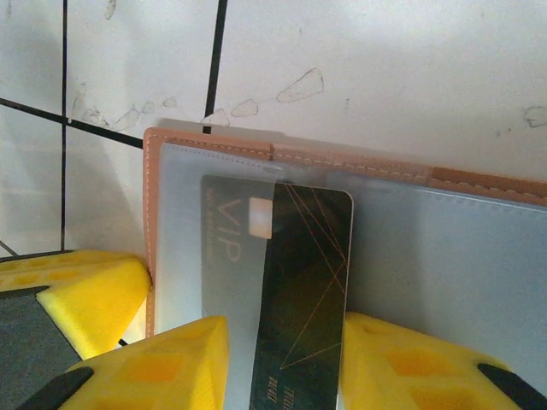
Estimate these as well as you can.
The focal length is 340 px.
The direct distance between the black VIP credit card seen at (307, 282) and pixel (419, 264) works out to 0.027 metres.
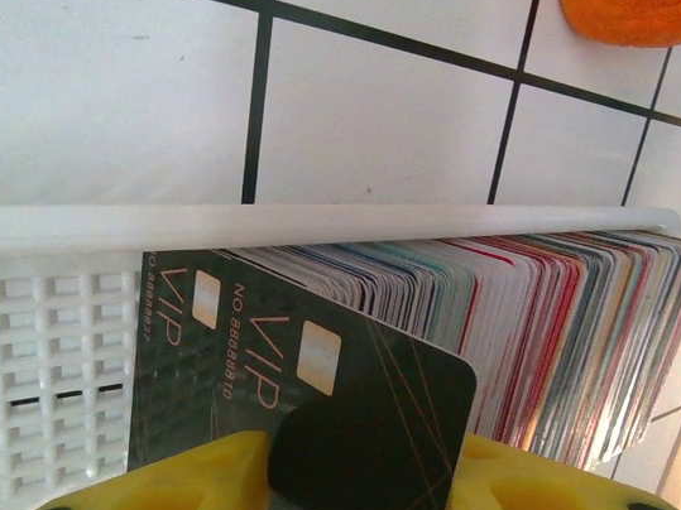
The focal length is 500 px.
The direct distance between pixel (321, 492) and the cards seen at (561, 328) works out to 0.089 metres.
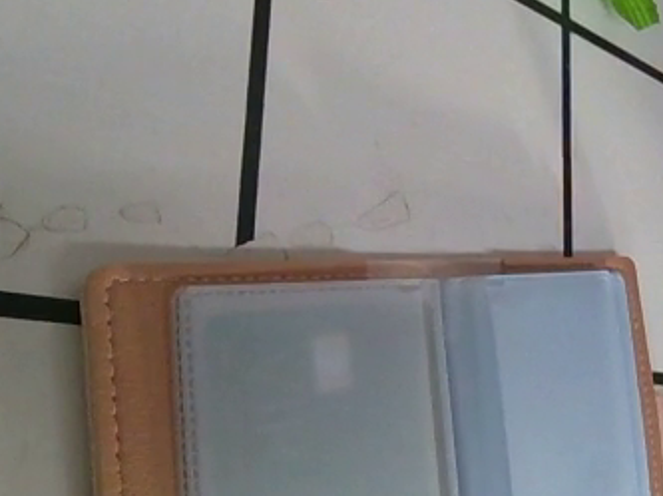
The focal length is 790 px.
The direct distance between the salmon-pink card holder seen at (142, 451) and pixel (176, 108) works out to 0.061 metres.
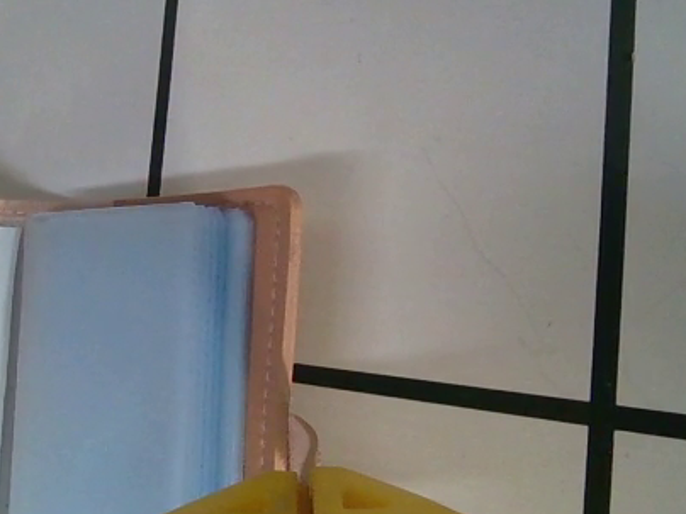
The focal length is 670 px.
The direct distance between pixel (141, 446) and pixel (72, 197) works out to 0.070 metres.
